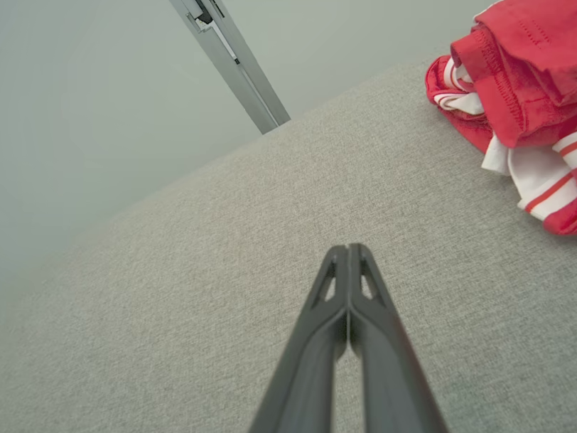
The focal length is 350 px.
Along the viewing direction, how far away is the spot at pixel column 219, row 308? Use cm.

24.2

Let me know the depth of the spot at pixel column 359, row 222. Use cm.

23.0

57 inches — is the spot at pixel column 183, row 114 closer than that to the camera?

Yep

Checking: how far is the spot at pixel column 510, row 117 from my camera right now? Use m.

0.173

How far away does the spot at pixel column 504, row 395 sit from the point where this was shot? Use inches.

5.1

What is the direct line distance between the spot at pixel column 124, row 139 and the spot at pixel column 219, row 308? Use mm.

673

